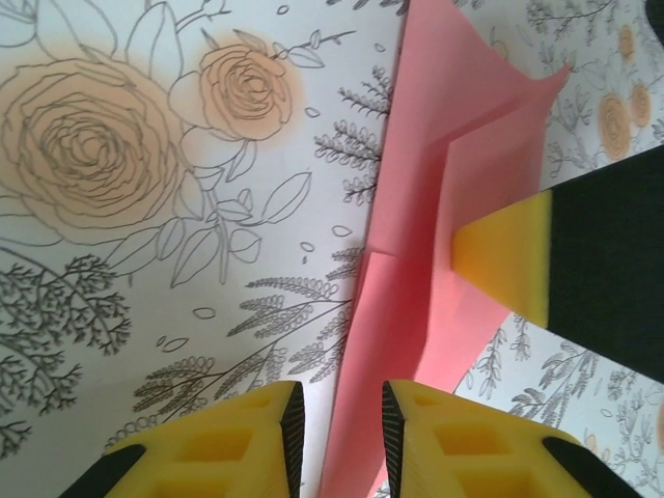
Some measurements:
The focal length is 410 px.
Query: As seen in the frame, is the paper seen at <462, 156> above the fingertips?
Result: Yes.
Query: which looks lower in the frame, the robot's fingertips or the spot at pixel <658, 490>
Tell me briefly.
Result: The spot at pixel <658, 490> is lower in the frame.
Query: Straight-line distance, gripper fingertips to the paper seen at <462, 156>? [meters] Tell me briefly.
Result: About 0.099 metres straight-line.
